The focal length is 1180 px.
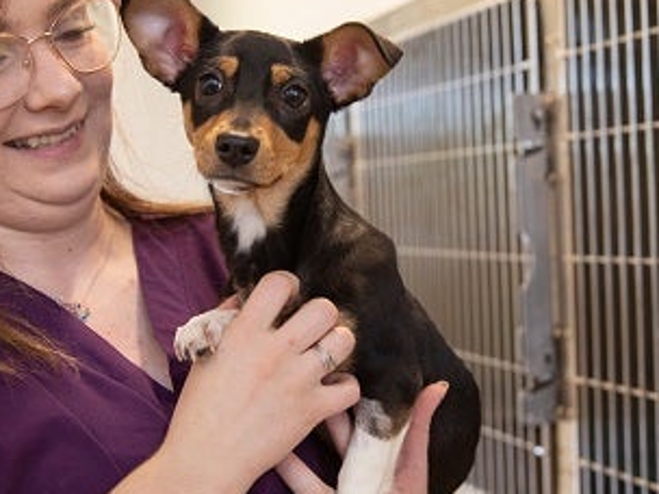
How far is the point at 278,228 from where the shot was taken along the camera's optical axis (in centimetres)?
107

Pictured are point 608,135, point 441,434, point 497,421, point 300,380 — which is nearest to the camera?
point 300,380

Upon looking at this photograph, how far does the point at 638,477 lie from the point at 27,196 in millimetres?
1013

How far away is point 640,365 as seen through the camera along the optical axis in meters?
1.67

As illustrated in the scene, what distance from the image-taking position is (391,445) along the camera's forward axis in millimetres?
1062

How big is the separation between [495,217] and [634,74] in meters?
0.49

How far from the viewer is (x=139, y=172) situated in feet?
5.03

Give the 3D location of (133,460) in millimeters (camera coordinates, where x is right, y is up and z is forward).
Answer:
(-169, -185, 1038)

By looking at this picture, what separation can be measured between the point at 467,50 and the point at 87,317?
46.7 inches

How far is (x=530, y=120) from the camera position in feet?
6.10

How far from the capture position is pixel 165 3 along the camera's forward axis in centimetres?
104

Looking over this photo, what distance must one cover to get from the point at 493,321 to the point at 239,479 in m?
1.19

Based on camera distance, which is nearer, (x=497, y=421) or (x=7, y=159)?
(x=7, y=159)

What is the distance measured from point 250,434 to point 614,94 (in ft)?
3.06

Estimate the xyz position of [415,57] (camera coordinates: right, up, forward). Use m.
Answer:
(0.18, 0.39, 2.43)

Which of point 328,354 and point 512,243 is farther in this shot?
point 512,243

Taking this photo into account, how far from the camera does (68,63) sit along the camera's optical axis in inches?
42.2

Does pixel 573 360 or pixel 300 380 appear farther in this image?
pixel 573 360

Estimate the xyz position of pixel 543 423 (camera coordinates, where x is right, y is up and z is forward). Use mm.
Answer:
(350, -289, 1918)

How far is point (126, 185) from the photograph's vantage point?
140cm

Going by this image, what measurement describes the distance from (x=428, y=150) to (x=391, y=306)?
131 centimetres

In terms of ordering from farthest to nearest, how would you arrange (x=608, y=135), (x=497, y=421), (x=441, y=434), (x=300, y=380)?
(x=497, y=421) > (x=608, y=135) > (x=441, y=434) > (x=300, y=380)

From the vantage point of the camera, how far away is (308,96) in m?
1.03
